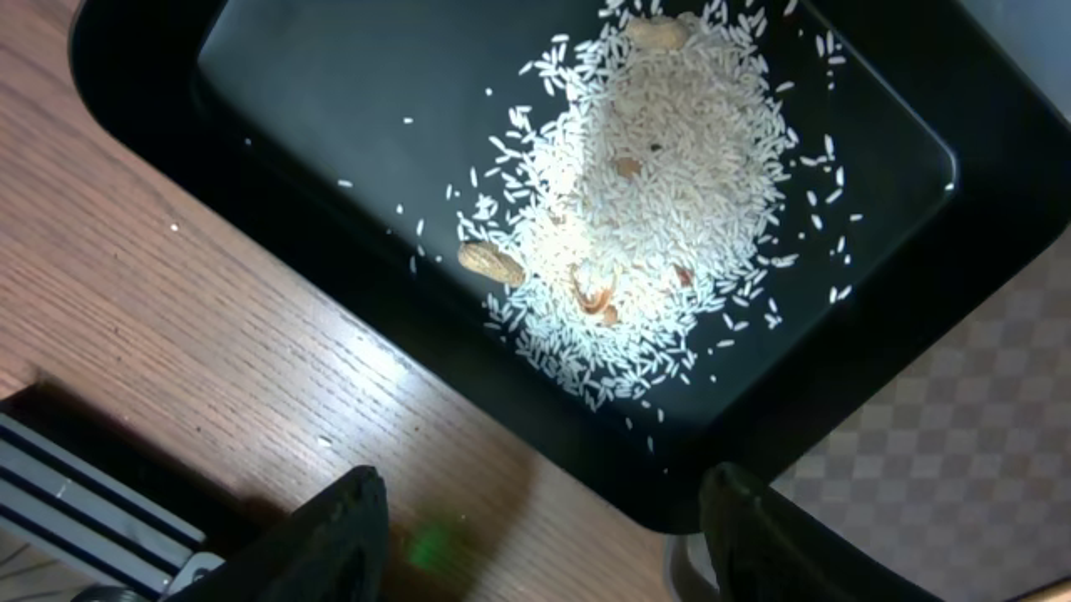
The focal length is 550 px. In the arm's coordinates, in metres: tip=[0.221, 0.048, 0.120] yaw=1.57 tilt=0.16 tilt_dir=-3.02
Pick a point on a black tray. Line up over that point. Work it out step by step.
Black tray: pixel (303, 153)
Where the gripper would land: (544, 292)
Error right in the picture ≈ -0.093 m
Error up in the picture ≈ 0.053 m
Picture right, in the arm's axes = (cos(yaw), sin(yaw)) = (cos(1.57), sin(1.57)) = (0.001, 1.000)
Picture up, in the arm's axes = (-sin(yaw), cos(yaw)) = (-1.000, 0.001)
Move = error right * picture right + error up * picture up = -0.093 * (0.001, 1.000) + 0.053 * (-1.000, 0.001) = (-0.053, -0.093) m
New position = tip + move = (0.221, 0.048) + (-0.053, -0.093) = (0.168, -0.045) m
Distance to move = sqrt((-0.053)^2 + (-0.093)^2) = 0.107 m
Lined up already (within 0.02 m)? 0.107 >= 0.02, so no
